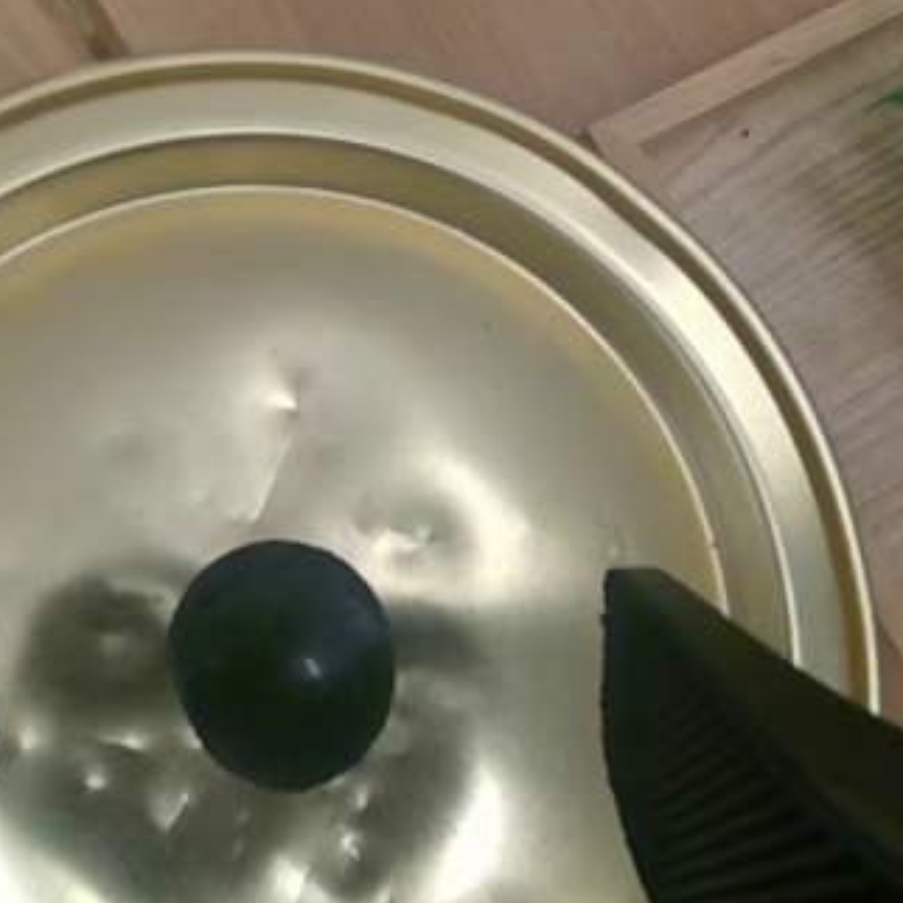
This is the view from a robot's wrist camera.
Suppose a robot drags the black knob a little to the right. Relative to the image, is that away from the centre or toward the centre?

Toward the centre.

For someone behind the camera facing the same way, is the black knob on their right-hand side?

No.

